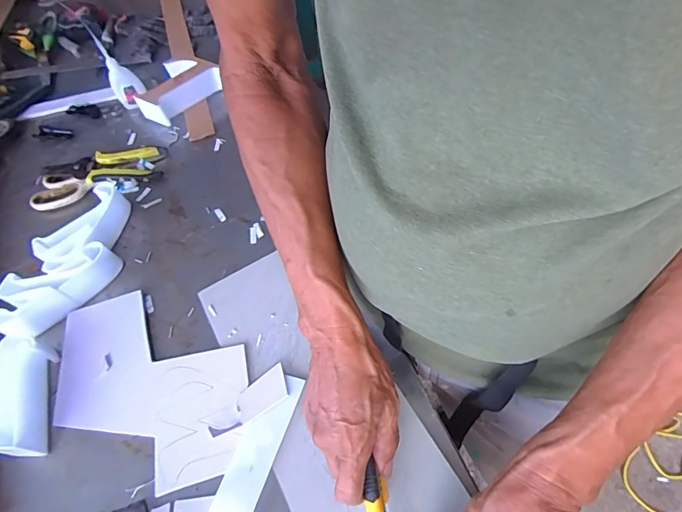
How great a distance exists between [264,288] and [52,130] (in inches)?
20.28

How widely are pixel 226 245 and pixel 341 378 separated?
290 mm

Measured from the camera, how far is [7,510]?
0.439m

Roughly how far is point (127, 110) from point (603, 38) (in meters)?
0.784

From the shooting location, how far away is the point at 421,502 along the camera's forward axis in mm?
371

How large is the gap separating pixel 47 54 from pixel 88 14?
4.51 inches

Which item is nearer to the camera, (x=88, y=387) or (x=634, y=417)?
(x=634, y=417)

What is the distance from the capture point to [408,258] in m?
0.283

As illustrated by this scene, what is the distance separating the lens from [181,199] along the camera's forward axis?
63.3 centimetres

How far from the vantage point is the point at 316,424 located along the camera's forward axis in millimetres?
350

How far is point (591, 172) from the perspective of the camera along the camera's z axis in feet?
0.673

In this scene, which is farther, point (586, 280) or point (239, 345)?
point (239, 345)

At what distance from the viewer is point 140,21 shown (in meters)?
0.919

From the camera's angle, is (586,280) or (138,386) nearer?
(586,280)

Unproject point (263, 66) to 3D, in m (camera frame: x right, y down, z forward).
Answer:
(-0.061, -0.152, 0.355)

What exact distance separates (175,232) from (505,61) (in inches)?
20.04

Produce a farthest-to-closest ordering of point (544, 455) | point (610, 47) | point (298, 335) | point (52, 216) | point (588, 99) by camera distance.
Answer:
point (52, 216)
point (298, 335)
point (544, 455)
point (588, 99)
point (610, 47)

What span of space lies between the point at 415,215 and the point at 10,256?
24.37 inches

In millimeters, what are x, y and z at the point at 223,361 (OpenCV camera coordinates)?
(-124, 112, 477)

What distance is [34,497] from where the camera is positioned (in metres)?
0.443

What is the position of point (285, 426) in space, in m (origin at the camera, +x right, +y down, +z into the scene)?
(-0.051, 0.164, 0.424)

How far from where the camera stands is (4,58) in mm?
885

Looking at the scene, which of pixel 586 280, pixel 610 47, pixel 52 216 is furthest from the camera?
pixel 52 216
